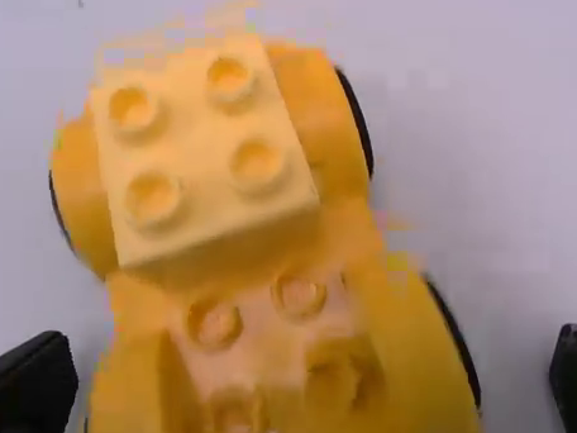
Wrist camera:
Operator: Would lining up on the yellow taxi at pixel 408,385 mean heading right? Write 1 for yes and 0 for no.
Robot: 1
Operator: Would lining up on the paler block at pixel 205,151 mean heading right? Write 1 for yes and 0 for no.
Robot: 0
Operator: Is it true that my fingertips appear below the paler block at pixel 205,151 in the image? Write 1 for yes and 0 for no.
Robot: 1
